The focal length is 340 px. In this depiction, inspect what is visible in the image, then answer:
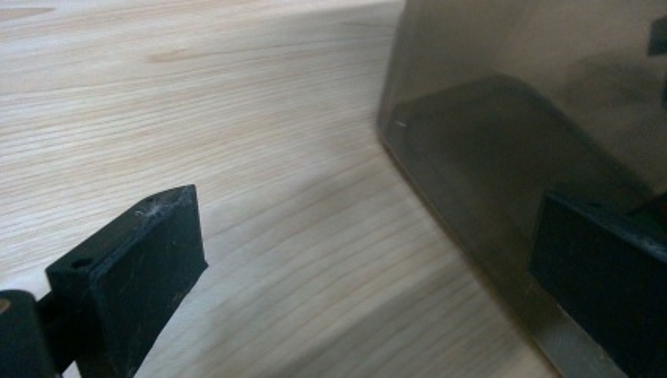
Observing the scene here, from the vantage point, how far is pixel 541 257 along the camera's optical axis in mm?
85

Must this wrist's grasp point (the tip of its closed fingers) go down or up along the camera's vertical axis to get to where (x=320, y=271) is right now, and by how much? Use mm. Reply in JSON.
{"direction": "down", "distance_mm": 25}

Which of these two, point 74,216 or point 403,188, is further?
point 403,188

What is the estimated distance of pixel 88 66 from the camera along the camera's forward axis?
16.3cm

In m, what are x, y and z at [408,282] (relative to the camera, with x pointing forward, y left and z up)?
(0.134, -0.030, -0.037)

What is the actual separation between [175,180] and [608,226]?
140 mm

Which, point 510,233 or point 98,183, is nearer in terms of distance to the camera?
point 510,233

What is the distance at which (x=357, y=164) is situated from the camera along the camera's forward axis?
0.159 meters

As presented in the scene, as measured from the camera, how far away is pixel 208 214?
0.134 meters

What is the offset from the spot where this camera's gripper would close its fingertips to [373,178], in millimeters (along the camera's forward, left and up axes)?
(45, -8, 11)

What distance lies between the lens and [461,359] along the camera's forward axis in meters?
0.122

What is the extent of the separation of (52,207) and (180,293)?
0.081 m

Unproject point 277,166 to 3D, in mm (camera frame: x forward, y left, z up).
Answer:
(151, 24, 10)

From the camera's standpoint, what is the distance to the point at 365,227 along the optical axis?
0.470 feet

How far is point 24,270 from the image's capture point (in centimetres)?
11.2

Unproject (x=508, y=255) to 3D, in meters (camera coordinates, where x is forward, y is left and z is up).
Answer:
(0.117, -0.061, -0.023)

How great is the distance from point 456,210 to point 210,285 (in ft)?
0.330

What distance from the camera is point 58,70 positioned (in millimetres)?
159

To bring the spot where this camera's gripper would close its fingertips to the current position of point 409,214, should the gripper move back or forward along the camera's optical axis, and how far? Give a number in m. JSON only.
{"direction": "forward", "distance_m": 0.038}

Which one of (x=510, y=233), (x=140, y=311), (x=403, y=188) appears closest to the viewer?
(x=140, y=311)

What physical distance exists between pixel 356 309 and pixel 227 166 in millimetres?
79

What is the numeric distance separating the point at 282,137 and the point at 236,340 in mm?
89

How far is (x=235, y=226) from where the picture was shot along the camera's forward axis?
13.3 centimetres

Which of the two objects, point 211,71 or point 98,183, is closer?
point 98,183

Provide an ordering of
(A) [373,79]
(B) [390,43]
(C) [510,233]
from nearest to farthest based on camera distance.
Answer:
(C) [510,233] < (A) [373,79] < (B) [390,43]

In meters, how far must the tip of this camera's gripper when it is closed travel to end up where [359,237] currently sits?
0.031

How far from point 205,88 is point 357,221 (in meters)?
0.100
